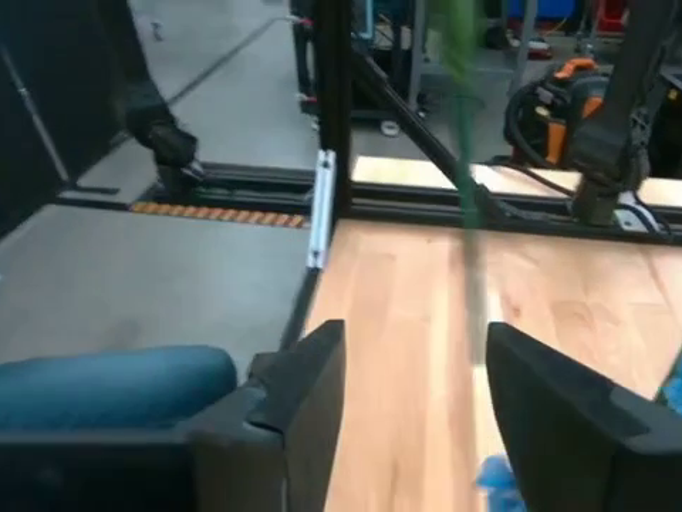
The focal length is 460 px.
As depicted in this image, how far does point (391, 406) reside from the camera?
1.422 feet

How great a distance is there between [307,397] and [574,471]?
0.041m

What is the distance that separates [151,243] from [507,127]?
1.631m

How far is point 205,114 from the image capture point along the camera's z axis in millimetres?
2922

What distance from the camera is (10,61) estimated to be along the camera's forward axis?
6.591ft

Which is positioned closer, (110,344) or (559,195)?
(559,195)

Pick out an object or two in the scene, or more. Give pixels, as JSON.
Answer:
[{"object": "blurred green stem", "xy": [466, 214]}]

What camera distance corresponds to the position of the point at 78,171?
7.991 ft

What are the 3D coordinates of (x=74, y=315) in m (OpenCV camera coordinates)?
(-0.942, 0.209, 1.695)

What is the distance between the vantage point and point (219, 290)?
1.760 m

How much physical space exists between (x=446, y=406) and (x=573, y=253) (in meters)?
0.300

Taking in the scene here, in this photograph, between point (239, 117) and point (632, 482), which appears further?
point (239, 117)

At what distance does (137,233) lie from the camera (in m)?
2.054

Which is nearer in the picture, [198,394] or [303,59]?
[198,394]

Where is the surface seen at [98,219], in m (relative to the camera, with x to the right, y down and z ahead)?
(-1.087, -0.163, 2.149)

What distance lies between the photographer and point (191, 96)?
314.5 cm

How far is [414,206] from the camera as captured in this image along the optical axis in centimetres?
66.1

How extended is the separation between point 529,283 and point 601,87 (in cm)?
165.8
